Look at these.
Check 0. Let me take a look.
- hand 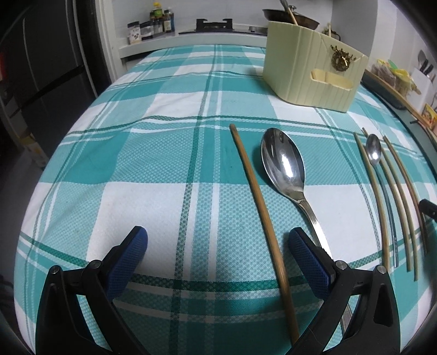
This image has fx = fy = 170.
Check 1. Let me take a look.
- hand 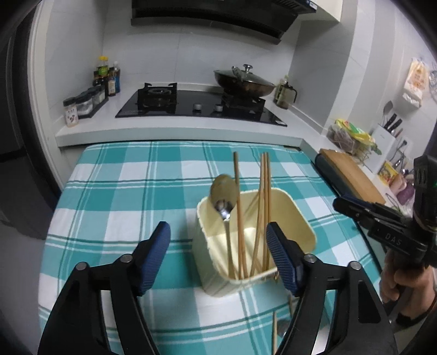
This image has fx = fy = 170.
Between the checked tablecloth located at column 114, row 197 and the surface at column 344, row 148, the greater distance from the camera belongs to the surface at column 344, row 148.
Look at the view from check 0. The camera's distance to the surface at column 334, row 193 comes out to 5 inches.
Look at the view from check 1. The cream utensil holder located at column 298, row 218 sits 10 inches from the camera.
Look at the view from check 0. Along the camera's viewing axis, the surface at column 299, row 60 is 6 inches out.
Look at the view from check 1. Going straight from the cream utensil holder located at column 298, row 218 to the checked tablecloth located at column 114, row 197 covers 15 inches.
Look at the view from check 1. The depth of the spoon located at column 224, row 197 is 9 inches.
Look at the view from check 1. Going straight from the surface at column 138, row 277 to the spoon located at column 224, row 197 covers 7 inches.
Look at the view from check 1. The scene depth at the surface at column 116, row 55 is 26 inches.
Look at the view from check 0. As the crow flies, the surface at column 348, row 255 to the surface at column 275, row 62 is 11 inches.
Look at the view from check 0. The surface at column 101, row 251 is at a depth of 4 inches.
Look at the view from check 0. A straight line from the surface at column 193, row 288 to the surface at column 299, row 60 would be 11 inches long.
